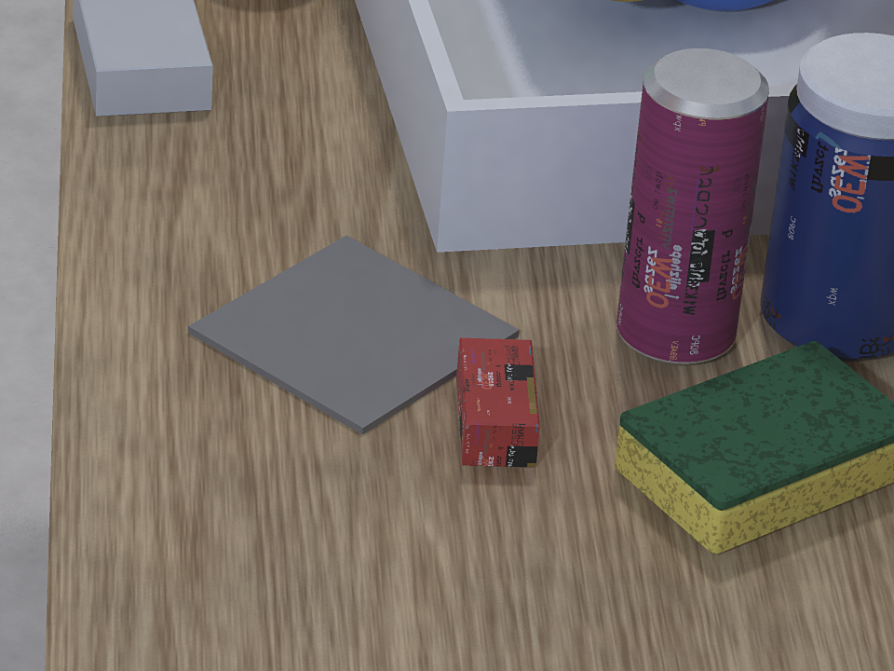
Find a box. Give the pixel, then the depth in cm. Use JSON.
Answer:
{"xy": [497, 403], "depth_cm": 150.1}

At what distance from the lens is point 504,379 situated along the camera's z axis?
1.515m

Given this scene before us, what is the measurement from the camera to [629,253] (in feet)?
5.096

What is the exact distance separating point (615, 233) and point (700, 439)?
18.9 cm

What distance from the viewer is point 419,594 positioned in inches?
56.37

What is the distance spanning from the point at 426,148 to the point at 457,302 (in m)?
0.086

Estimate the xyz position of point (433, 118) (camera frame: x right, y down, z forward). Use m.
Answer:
(-0.006, -0.097, 1.620)

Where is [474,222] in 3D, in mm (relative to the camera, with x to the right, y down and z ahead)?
(12, -51, 1624)

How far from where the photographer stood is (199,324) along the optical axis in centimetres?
156.6

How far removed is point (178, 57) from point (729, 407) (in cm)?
35.8

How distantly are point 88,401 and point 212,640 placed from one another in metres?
0.163

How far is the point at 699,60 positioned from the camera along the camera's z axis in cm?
152.1

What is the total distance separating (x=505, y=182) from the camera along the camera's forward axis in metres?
1.615

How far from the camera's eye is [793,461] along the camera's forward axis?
1470 millimetres

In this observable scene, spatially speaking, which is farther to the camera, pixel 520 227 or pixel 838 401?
pixel 520 227

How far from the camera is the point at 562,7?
5.939 ft

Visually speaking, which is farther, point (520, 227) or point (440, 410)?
point (520, 227)

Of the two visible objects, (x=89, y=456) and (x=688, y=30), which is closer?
(x=89, y=456)
